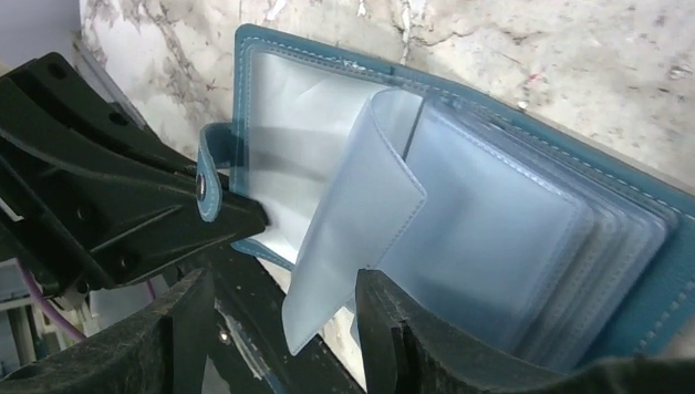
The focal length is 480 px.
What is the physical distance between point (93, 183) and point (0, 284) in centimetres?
243.4

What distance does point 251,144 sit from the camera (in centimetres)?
17.6

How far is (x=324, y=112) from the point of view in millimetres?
153

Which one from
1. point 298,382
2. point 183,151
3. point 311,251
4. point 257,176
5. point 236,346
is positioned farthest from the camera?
point 183,151

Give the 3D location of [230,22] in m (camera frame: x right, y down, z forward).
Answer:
(-0.064, -0.094, 0.260)

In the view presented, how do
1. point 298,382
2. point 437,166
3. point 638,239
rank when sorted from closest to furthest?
point 638,239 < point 437,166 < point 298,382

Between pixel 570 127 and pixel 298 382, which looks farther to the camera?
pixel 298 382

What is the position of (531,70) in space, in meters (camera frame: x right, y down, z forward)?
(0.049, -0.034, 0.133)

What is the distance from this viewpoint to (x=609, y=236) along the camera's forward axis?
108mm

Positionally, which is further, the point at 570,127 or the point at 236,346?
the point at 236,346

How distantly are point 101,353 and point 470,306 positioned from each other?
0.301 ft

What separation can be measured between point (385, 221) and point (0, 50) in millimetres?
630

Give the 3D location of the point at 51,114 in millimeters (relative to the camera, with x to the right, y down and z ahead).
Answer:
(-122, -34, 189)

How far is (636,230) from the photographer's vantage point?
0.353ft

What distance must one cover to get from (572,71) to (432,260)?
0.197 feet

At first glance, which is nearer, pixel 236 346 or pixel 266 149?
pixel 266 149

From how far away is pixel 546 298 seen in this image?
0.118 metres

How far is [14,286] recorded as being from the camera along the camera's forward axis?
2100 millimetres

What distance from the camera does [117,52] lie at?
1.459 ft

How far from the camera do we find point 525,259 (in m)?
0.118

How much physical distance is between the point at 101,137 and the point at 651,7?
18.7 cm

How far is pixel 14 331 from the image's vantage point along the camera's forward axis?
81.70 inches

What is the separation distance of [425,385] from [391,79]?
102 millimetres
